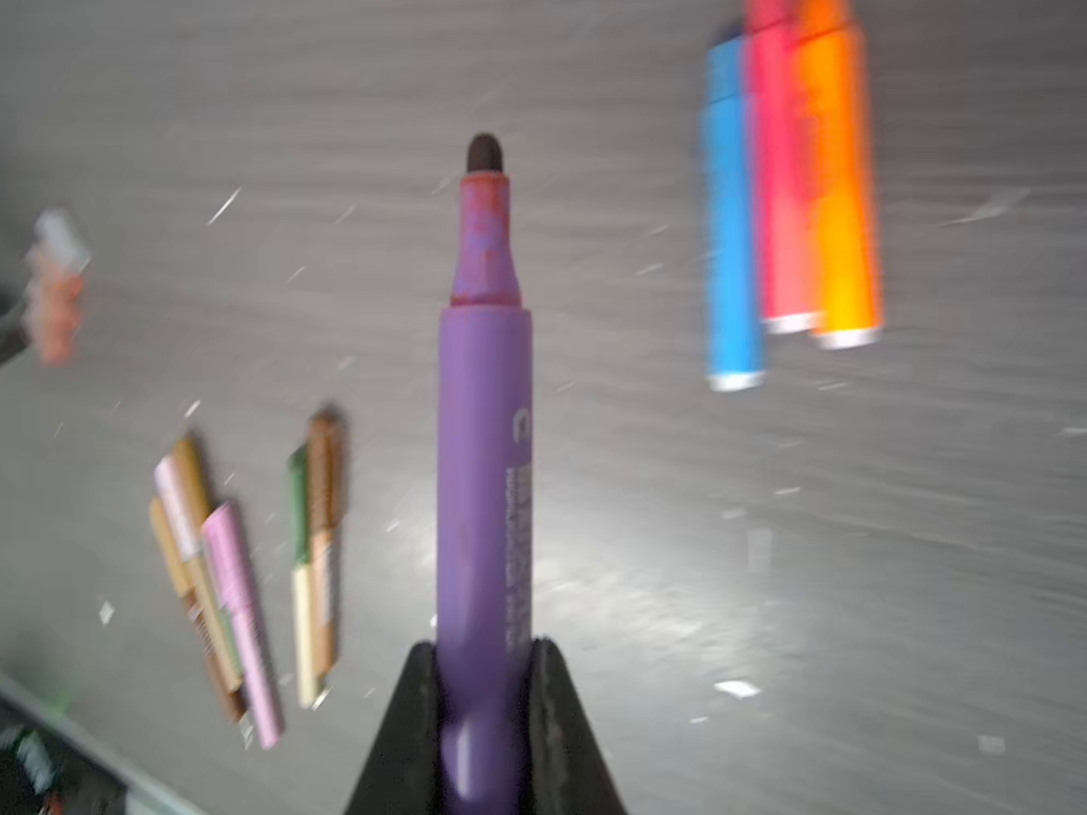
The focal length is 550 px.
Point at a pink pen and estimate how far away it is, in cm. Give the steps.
Location: (224, 528)
Opposite edges: (217, 509), (273, 746)
Apparent size = √((273 - 217)² + (746 - 509)²) = 244 px
Real size ≈ 14.3 cm
Depth = focal length · real size / apparent size = 550 · 14.3 / 244 = 32.2 cm
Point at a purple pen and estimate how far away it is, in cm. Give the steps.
Location: (487, 669)
Opposite edges: (438, 488), (531, 488)
Apparent size = 531 - 438 = 93 px
Real size ≈ 1.3 cm
Depth = focal length · real size / apparent size = 550 · 1.3 / 93 = 7.7 cm
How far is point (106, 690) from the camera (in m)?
0.419
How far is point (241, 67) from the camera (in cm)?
31.3
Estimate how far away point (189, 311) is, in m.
0.347
